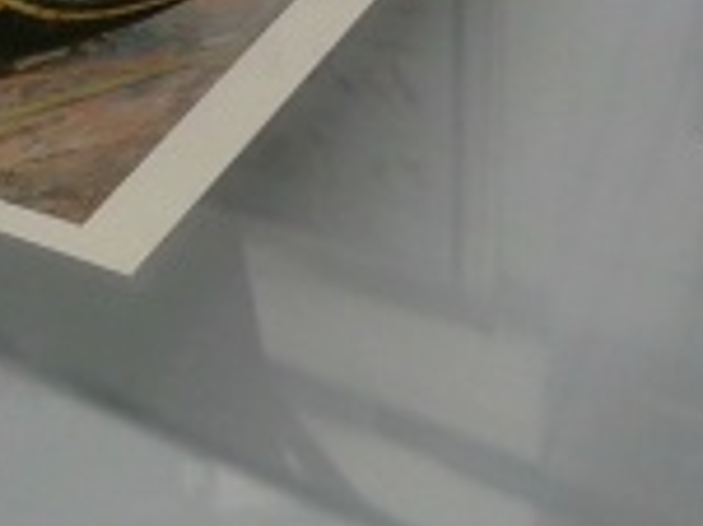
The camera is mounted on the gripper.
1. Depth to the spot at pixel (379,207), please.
18.3 cm
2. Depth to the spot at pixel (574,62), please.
18.6 cm
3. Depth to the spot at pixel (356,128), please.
19.3 cm
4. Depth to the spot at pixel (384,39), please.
20.3 cm
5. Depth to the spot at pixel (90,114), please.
15.2 cm
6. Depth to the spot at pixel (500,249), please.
17.0 cm
